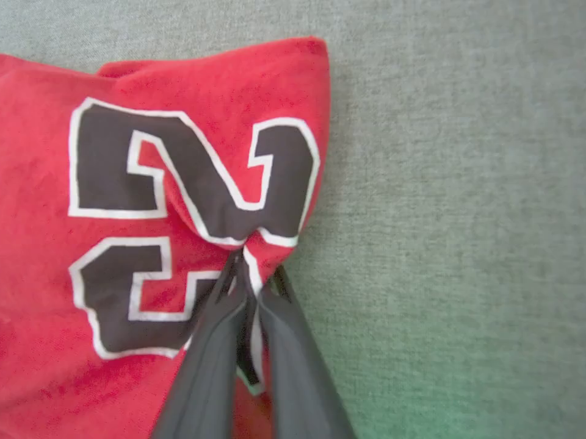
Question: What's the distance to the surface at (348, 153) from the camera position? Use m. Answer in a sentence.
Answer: The depth is 0.104 m.

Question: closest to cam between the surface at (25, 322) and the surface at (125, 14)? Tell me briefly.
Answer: Going with the surface at (25, 322).

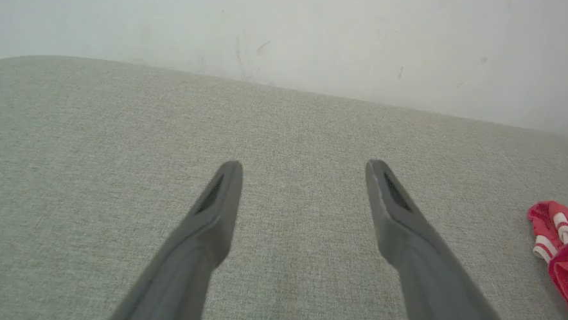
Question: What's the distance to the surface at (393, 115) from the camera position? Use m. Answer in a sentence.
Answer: The depth is 0.368 m.

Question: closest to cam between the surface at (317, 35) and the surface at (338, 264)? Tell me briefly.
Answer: Going with the surface at (338, 264).

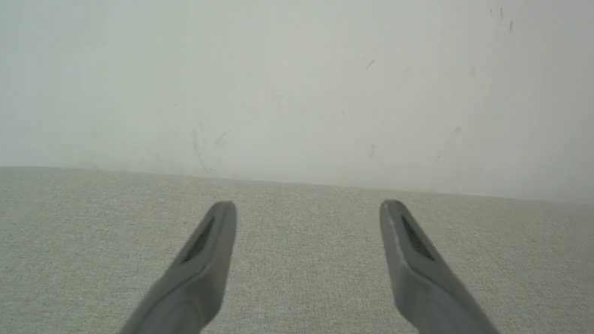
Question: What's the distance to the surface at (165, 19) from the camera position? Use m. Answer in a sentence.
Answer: The depth is 0.467 m.

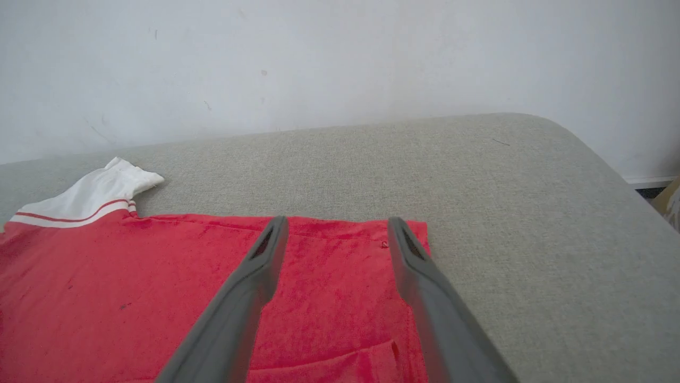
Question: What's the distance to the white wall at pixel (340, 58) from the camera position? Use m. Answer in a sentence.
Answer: The depth is 0.427 m.

